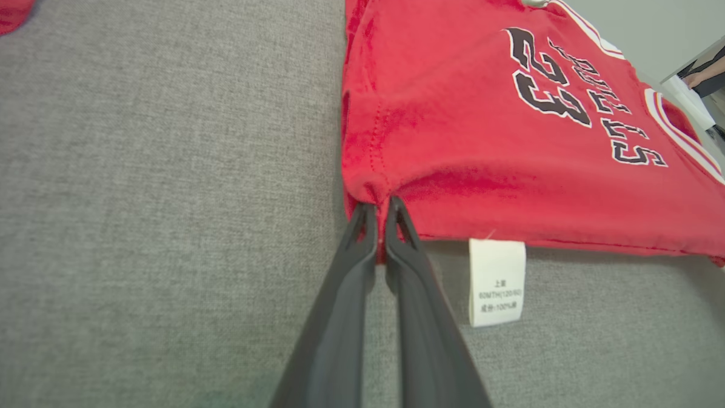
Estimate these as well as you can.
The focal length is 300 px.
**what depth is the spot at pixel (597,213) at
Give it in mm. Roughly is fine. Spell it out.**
One hundred seventy-five millimetres

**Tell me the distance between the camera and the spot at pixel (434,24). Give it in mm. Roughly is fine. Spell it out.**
Two hundred ten millimetres

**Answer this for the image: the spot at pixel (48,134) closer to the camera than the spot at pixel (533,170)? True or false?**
True

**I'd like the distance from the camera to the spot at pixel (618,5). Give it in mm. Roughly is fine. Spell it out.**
Six hundred fifty-three millimetres

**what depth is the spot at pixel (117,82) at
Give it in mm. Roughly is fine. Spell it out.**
One hundred eleven millimetres

